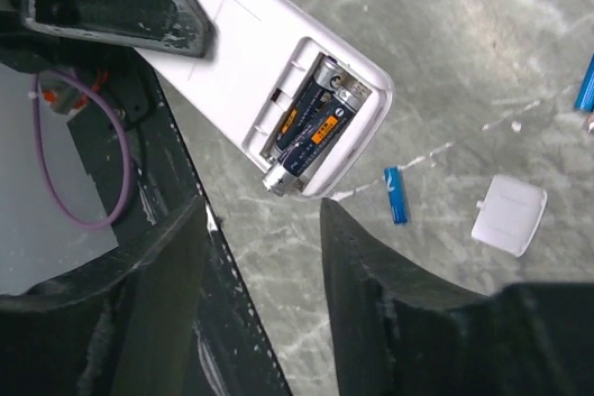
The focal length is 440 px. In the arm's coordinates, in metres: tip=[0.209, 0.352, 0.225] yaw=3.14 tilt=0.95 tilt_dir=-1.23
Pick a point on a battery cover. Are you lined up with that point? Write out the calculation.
Battery cover: pixel (513, 204)
Where the gripper would land, going straight down: (389, 179)
Error right in the picture ≈ 0.084 m
Error up in the picture ≈ -0.017 m
Picture right, in the arm's axes = (cos(yaw), sin(yaw)) = (cos(3.14), sin(3.14)) = (-1.000, 0.002)
Picture up, in the arm's axes = (-sin(yaw), cos(yaw)) = (-0.002, -1.000)
Move = error right * picture right + error up * picture up = 0.084 * (-1.000, 0.002) + (-0.017) * (-0.002, -1.000) = (-0.084, 0.017) m
Target = tip + move = (0.209, 0.352) + (-0.084, 0.017) = (0.125, 0.369) m
Length of the move = sqrt((-0.084)^2 + 0.017^2) = 0.086 m
Lined up (within 0.02 m)? 0.086 >= 0.02, so no
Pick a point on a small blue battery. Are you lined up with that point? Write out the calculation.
Small blue battery: pixel (591, 89)
Where the gripper would land, going straight down: (389, 179)
Error right in the picture ≈ 0.128 m
Error up in the picture ≈ 0.060 m
Picture right, in the arm's axes = (cos(yaw), sin(yaw)) = (cos(3.14), sin(3.14)) = (-1.000, 0.002)
Picture up, in the arm's axes = (-sin(yaw), cos(yaw)) = (-0.002, -1.000)
Move = error right * picture right + error up * picture up = 0.128 * (-1.000, 0.002) + 0.060 * (-0.002, -1.000) = (-0.128, -0.060) m
Target = tip + move = (0.209, 0.352) + (-0.128, -0.060) = (0.081, 0.292) m
Length of the move = sqrt((-0.128)^2 + (-0.060)^2) = 0.141 m
Lined up (within 0.02 m)? 0.141 >= 0.02, so no
